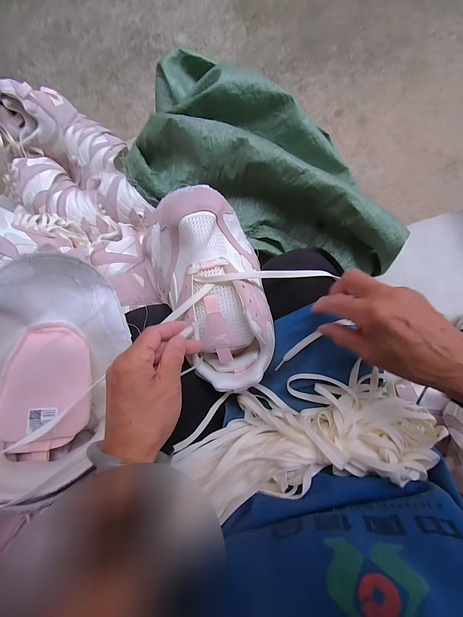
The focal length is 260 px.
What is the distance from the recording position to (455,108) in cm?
85.7

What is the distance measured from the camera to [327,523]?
23.1 centimetres

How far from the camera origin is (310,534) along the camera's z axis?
22.4 cm

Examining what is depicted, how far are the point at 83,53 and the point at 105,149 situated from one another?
1.860 ft

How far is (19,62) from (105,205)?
77.7 cm

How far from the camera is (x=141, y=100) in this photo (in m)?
0.897

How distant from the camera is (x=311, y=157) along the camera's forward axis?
683 mm

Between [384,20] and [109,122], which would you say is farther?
[384,20]

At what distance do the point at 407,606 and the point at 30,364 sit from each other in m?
0.352

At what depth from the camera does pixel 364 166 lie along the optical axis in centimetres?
83.5

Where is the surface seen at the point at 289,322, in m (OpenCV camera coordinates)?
(0.070, 0.017, 0.322)

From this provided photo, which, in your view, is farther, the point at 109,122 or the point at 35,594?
the point at 109,122

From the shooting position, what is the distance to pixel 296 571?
20.8 centimetres

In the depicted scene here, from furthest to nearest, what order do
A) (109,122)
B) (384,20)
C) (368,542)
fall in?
(384,20) → (109,122) → (368,542)

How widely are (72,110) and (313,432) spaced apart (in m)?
0.939

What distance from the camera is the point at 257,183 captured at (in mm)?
622

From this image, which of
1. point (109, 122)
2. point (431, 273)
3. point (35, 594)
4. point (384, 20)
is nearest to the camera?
point (35, 594)

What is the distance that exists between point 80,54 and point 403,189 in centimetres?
119.3

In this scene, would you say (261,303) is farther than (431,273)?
No

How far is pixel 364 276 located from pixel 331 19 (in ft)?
4.179

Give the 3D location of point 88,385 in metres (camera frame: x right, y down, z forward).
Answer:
(-0.157, 0.085, 0.289)

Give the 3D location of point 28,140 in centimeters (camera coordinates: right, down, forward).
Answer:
(-48.8, -40.4, 63.6)

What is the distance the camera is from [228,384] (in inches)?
12.68
